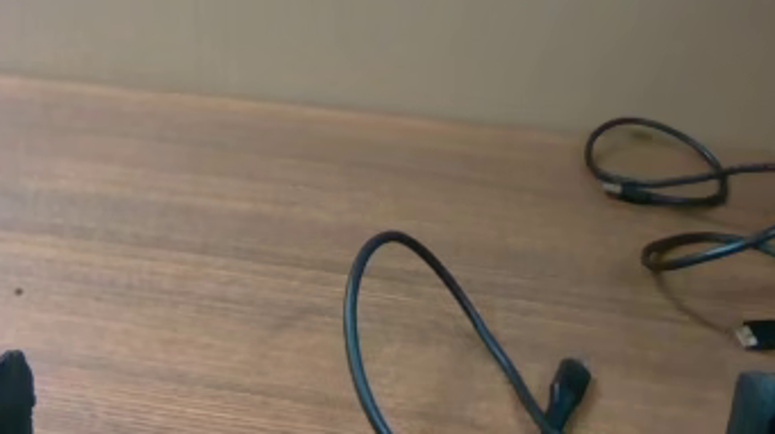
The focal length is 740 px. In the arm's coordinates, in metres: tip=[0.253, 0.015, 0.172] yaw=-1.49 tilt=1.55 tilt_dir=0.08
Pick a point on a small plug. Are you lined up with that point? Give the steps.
Small plug: pixel (764, 335)
Going straight down, the gripper lands: below the picture
Offset right in the picture ≈ 0.210 m
Offset up in the picture ≈ 0.238 m
Picture right, in the arm's axes = (cos(yaw), sin(yaw)) = (cos(-1.49), sin(-1.49)) = (0.081, -0.997)
Picture up, in the arm's axes = (-sin(yaw), cos(yaw)) = (0.997, 0.081)
Move = offset right × picture right + offset up × picture up = 0.210 × (0.081, -0.997) + 0.238 × (0.997, 0.081) = (0.254, -0.190) m
Target = tip + move = (0.253, 0.015) + (0.254, -0.190) = (0.507, -0.175) m
Distance to move = √(0.254² + (-0.190)²) = 0.317 m
Lined up (within 0.02 m)? 0.317 ≥ 0.02, so no
